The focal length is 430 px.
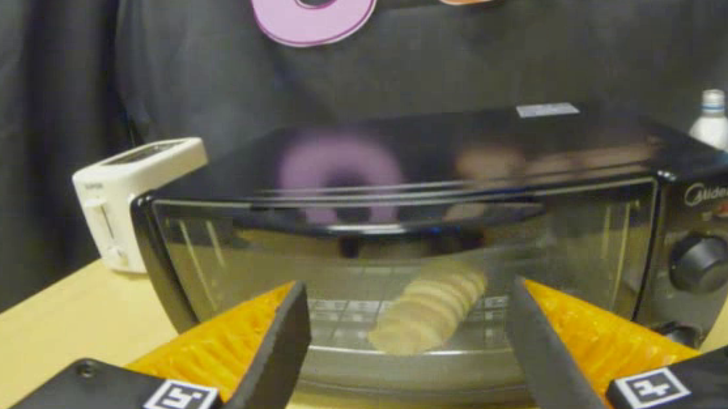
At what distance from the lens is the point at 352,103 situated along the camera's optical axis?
0.72m

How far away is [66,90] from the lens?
66.2 centimetres

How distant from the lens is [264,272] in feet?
0.75

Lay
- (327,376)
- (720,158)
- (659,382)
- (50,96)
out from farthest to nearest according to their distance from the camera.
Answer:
1. (50,96)
2. (327,376)
3. (720,158)
4. (659,382)

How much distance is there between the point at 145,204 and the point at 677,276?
29.4 centimetres

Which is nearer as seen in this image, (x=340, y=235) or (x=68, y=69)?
(x=340, y=235)

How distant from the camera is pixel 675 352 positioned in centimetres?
8.5

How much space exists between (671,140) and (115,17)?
100.6 centimetres

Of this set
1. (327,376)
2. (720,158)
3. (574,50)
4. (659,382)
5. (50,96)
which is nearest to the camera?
(659,382)

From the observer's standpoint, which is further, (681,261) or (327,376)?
(327,376)

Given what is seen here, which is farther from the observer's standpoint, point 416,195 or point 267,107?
point 267,107

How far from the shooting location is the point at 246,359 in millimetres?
104

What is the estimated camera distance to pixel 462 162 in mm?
232

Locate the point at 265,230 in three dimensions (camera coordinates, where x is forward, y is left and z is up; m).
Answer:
(0.207, 0.048, -0.016)

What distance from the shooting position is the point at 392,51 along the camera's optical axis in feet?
2.12

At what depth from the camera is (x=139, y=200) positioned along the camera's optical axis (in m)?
0.23

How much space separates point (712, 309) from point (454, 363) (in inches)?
6.28

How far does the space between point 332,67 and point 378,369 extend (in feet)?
1.94

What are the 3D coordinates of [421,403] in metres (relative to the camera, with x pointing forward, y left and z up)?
(0.271, -0.035, -0.164)

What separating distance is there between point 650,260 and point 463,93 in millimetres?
524

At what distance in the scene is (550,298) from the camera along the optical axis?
0.420 ft

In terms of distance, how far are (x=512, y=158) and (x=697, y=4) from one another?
595mm

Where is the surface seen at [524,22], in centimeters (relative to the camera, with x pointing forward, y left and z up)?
(55.9, -24.3, 30.9)
